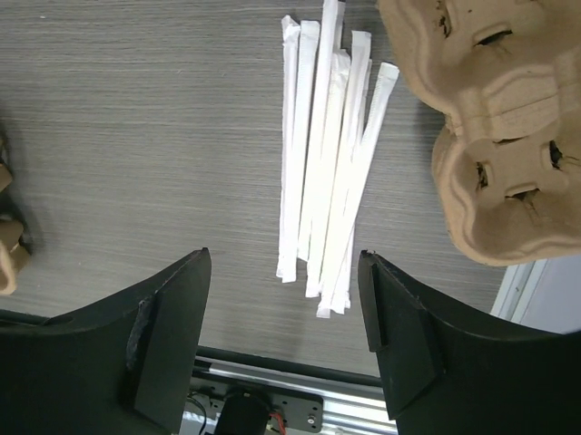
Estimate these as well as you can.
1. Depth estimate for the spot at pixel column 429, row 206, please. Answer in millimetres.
307 mm
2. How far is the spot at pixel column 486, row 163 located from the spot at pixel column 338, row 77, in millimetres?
123 mm
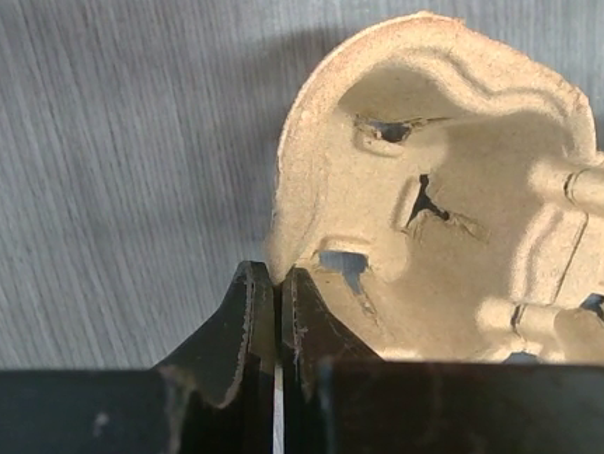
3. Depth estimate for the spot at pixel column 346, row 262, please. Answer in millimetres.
206 mm
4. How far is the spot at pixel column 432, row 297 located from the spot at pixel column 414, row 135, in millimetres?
56 mm
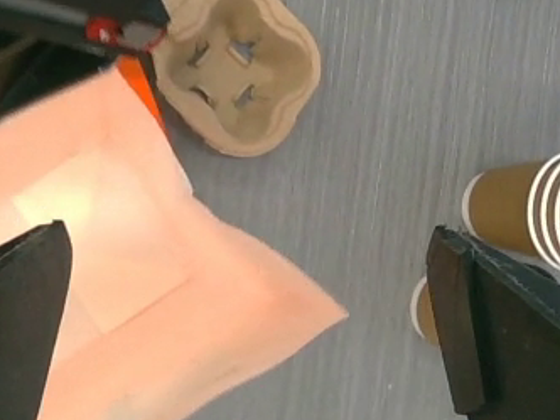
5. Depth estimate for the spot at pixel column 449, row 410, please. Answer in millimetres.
563 mm
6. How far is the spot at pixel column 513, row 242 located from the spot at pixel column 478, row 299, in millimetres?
405 mm
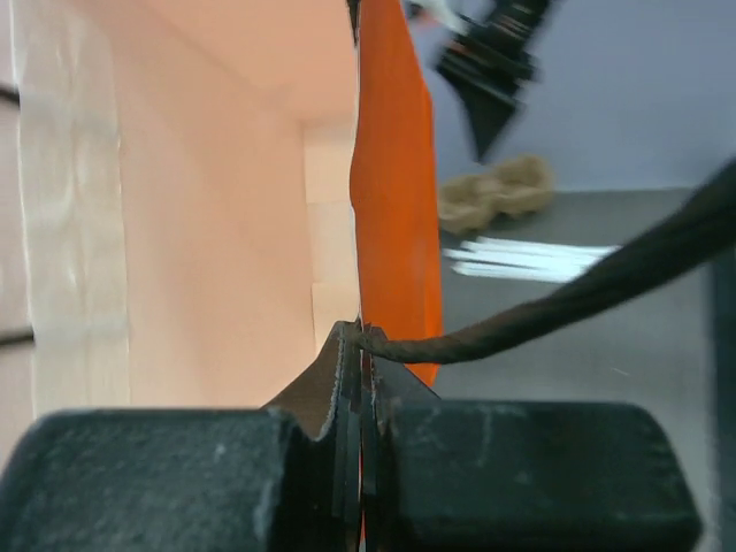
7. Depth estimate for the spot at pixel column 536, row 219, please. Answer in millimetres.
827 mm
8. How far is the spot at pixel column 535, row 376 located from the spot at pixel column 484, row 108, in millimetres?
390 mm
